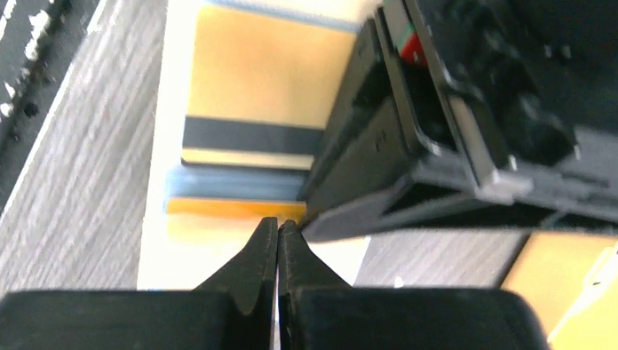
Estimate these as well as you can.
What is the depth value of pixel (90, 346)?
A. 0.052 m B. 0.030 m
B
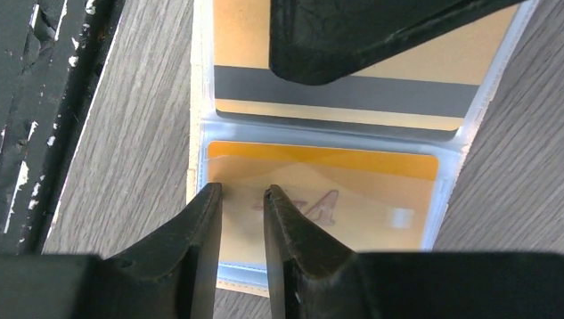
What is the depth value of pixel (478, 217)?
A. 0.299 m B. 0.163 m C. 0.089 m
B
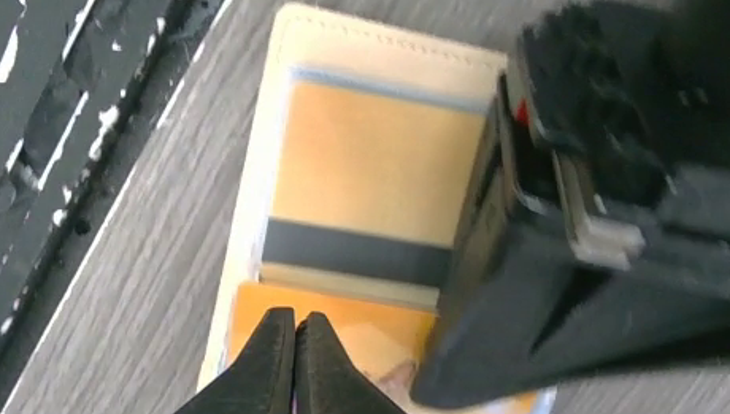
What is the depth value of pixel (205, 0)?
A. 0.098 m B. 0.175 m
B
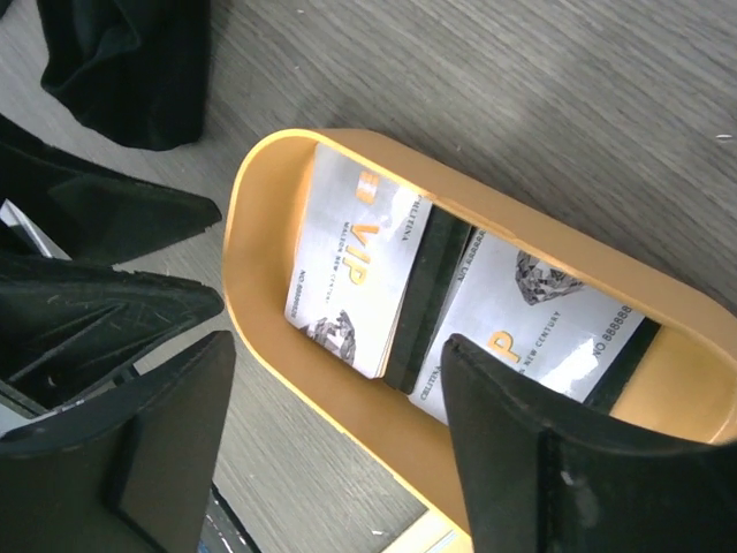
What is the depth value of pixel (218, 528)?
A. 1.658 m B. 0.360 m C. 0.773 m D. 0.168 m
B
